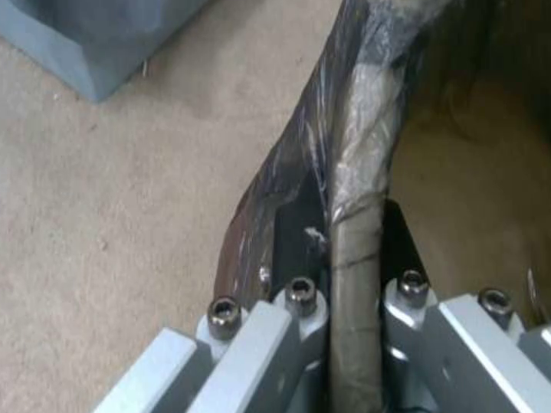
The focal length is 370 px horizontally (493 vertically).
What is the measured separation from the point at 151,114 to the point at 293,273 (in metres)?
0.49

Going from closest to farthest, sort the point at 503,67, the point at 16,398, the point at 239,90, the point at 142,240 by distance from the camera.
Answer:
the point at 503,67 < the point at 16,398 < the point at 142,240 < the point at 239,90

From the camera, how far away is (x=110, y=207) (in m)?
0.47

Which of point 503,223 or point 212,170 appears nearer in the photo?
point 503,223

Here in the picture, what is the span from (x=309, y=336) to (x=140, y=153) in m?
0.47

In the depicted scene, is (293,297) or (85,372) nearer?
(293,297)

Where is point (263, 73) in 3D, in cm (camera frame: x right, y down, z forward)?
(-1.9, -15.5, 58.2)

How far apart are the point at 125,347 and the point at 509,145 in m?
0.37

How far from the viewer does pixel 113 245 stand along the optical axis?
1.475ft

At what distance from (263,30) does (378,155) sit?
575 millimetres

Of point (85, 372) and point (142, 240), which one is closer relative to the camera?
point (85, 372)

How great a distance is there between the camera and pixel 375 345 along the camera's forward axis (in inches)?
3.51

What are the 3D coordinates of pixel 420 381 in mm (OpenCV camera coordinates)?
(35, 32, 91)

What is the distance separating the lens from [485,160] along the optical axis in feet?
0.64

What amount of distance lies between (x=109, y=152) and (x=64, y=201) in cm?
7.4

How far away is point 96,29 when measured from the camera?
42.2 centimetres

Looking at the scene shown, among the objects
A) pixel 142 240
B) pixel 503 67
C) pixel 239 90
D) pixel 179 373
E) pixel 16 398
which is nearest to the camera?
pixel 179 373

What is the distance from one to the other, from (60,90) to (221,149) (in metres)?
0.25

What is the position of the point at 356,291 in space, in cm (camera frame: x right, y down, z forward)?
(1.9, 1.5, 8.9)

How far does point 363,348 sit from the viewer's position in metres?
0.09

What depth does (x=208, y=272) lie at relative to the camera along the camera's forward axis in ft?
1.43

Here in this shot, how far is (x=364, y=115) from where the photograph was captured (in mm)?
95

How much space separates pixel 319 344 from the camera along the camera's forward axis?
9.2 cm
